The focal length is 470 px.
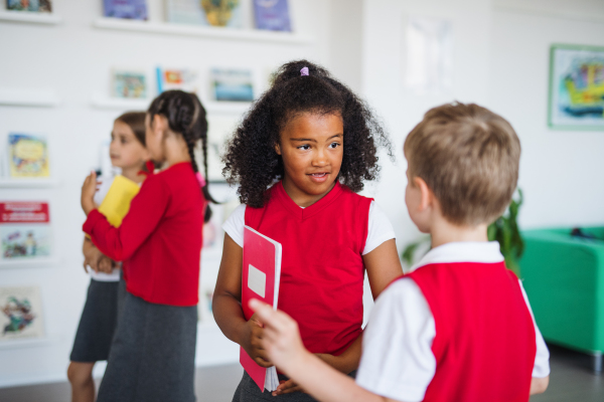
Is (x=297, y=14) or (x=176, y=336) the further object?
(x=297, y=14)

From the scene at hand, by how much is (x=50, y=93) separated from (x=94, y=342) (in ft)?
4.90

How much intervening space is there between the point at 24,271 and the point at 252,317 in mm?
2232

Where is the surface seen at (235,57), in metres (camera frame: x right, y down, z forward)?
(-0.42, -0.90, 2.98)

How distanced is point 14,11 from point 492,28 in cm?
316

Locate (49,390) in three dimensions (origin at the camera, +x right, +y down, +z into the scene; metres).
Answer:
(-1.35, 1.02, 2.54)

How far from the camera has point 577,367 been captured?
2.85 metres

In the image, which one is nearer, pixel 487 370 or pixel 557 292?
pixel 487 370

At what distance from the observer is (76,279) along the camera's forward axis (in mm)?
2744

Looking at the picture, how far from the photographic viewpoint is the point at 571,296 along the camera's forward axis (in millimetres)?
2844

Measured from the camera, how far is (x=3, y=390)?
100 inches

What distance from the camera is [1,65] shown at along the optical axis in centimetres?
255

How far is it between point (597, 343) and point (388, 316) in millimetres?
2654

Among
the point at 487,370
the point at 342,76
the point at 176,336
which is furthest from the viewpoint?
the point at 342,76

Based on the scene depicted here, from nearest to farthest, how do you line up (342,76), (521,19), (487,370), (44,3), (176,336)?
1. (487,370)
2. (176,336)
3. (44,3)
4. (342,76)
5. (521,19)

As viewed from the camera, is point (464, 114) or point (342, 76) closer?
point (464, 114)

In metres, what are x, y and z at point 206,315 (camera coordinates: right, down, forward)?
(-0.59, 0.71, 2.92)

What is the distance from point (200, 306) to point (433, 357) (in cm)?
240

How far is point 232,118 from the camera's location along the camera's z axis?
299 centimetres

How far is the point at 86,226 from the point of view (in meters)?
1.56

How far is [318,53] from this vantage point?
3146mm

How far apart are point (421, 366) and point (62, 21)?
2.74 m

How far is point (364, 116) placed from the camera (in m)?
1.21
